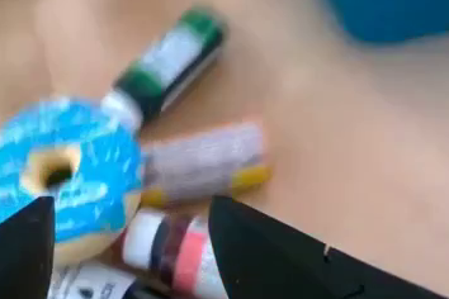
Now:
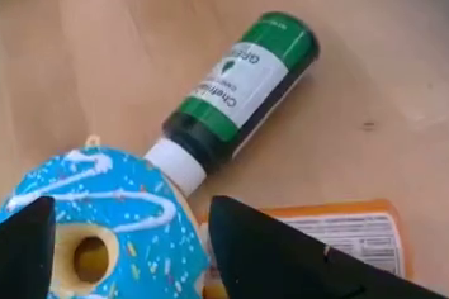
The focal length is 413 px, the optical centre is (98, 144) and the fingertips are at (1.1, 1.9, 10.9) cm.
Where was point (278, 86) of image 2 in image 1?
[195, 61]
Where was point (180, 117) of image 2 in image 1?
[126, 82]
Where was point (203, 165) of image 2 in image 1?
[141, 116]
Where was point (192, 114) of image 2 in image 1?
[133, 78]
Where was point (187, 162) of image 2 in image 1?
[129, 112]
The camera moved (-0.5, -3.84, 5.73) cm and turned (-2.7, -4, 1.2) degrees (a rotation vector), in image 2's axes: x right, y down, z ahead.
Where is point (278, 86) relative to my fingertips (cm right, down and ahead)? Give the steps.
In image 1: (195, 61)
Lens distortion: small
Corrected for the turn = (195, 61) rotated by (2.7, 4, -1.2) degrees = (225, 36)
Disparity in x = 225 - 278 = -53 px
Pixels from centre = 225 - 98 = 127 px
Depth = (focal length * move right - pixels from centre * move ahead) / disparity = (413 * (-0.5) - 127 * 5.73) / (-53) = (-206.5 - 727.71) / (-53) = -934.21 / (-53) = 17.6 cm
Right of the camera = (x - centre x) * depth / focal length = (278 - 98) * 17.6 / 413 = 7.7 cm
Down from the camera = (y - centre y) * depth / focal length = (86 - 144) * 17.6 / 413 = -2.5 cm
Offset = (right, down, depth) - fingertips = (7.7, -2.5, 17.6) - (1.1, 1.9, 10.9) = (6.6, -4.4, 6.7) cm
Between the fingers? no
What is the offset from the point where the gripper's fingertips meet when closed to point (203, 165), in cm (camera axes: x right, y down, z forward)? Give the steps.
In image 1: (141, 116)
Lens distortion: small
Corrected for the turn = (141, 116) rotated by (2.7, 4, -1.2) degrees = (170, 95)
Disparity in y = 95 - 165 = -70 px
Pixels from centre = 95 - 144 = -49 px
Depth = (focal length * move down - pixels from centre * move ahead) / disparity = (413 * (-3.84) - (-49) * 5.73) / (-70) = (-1585.92 - (-280.77)) / (-70) = -1305.15 / (-70) = 18.6 cm
Right of the camera = (x - centre x) * depth / focal length = (203 - 98) * 18.6 / 413 = 4.7 cm
Down from the camera = (y - centre y) * depth / focal length = (165 - 144) * 18.6 / 413 = 0.9 cm
Offset = (right, down, depth) - fingertips = (4.7, 0.9, 18.6) - (1.1, 1.9, 10.9) = (3.6, -1.0, 7.7) cm
Between the fingers? no
